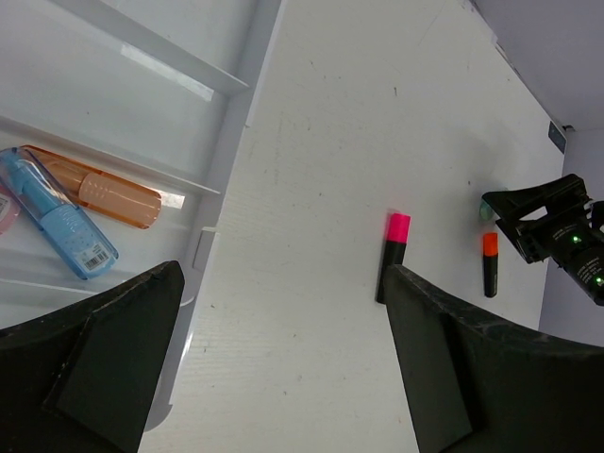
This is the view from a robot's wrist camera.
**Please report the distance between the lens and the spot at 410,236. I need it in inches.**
18.0 in or so.

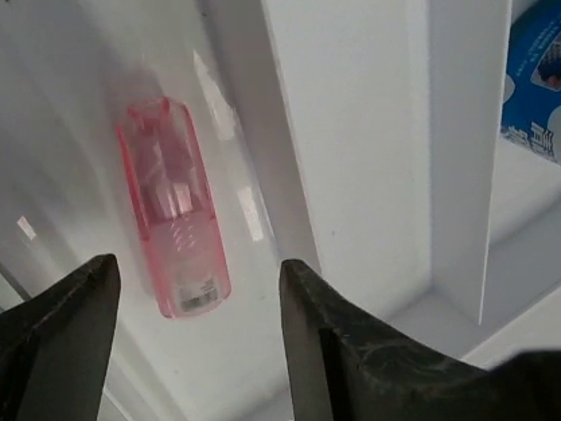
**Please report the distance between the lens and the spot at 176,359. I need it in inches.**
8.4 in or so.

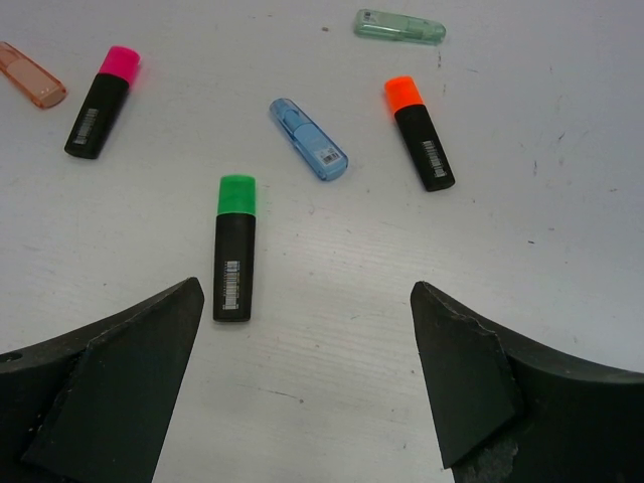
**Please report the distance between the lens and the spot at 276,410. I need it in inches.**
9.4 in or so.

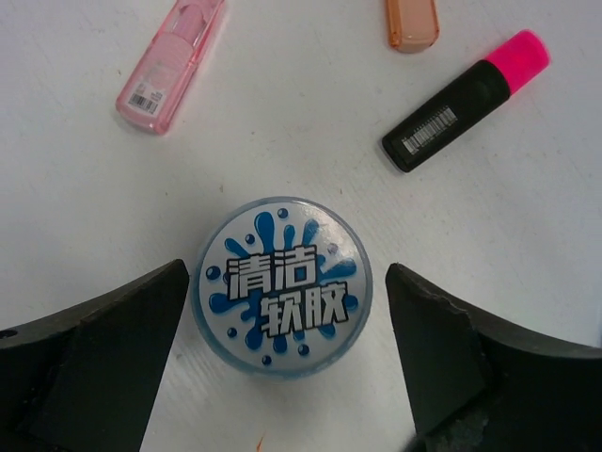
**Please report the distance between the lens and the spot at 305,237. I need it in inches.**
5.1 in or so.

